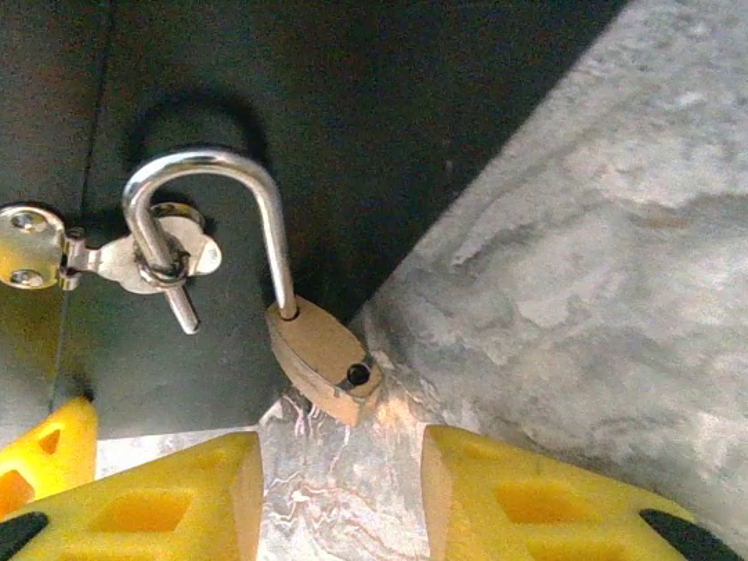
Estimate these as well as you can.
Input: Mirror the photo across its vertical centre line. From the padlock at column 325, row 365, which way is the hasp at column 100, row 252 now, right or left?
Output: Right.
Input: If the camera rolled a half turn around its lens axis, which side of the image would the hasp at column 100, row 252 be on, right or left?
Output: Right.
